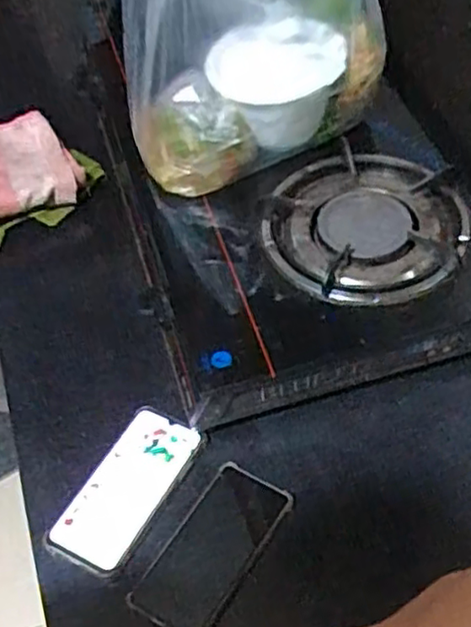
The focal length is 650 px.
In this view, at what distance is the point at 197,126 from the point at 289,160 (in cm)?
11.3

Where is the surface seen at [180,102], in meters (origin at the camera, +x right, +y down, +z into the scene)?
(-0.049, -0.189, 0.674)

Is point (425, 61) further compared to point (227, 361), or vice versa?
point (425, 61)

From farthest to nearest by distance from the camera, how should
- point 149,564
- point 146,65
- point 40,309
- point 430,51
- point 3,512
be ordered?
point 3,512
point 430,51
point 40,309
point 146,65
point 149,564

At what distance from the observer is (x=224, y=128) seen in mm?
692

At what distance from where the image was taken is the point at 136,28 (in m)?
0.673

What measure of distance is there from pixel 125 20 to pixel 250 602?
0.538 metres

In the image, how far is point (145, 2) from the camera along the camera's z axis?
2.140 feet

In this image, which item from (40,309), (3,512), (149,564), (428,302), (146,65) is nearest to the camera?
(149,564)

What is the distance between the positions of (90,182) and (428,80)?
46.7 centimetres

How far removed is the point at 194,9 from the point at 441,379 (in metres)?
0.419

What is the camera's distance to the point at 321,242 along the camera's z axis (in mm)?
673

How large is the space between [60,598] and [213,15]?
56.2 cm

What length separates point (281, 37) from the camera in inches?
28.49

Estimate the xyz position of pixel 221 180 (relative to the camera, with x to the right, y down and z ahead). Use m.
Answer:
(-0.013, -0.131, 0.732)

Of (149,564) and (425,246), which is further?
(425,246)

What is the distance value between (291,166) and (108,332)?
270 mm

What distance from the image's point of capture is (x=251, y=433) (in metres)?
0.632

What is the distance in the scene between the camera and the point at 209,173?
2.353 feet

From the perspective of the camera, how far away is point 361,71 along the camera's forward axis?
716mm

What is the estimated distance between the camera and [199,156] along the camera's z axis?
2.294ft

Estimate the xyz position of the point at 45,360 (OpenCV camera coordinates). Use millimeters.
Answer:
(-212, 59, 751)

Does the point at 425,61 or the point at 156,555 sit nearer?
the point at 156,555
